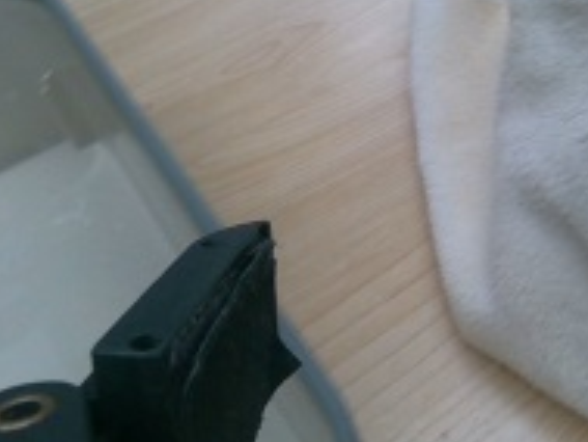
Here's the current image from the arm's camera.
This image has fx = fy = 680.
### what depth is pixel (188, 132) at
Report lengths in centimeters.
33.8

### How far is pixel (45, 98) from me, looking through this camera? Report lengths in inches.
12.5

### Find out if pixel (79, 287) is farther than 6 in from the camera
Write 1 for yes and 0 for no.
1

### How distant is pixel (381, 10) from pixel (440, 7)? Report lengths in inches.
1.3

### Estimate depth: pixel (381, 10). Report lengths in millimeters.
369

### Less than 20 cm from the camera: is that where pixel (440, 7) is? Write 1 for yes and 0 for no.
0

